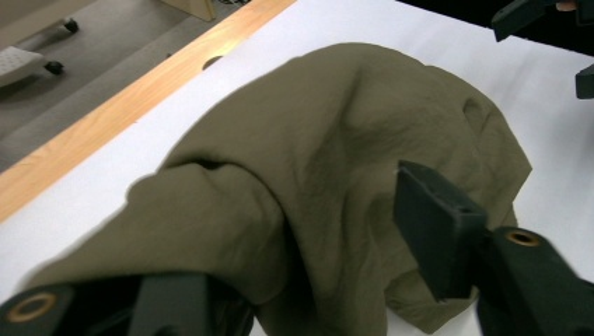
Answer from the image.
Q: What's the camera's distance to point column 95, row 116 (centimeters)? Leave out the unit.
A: 41.5
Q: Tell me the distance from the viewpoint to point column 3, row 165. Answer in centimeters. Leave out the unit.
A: 118.1
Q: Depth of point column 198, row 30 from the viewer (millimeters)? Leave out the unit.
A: 1563
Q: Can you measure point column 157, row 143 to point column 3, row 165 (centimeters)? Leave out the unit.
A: 128.7
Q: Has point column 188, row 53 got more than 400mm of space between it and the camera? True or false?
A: True.
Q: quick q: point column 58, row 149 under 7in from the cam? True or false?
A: False.
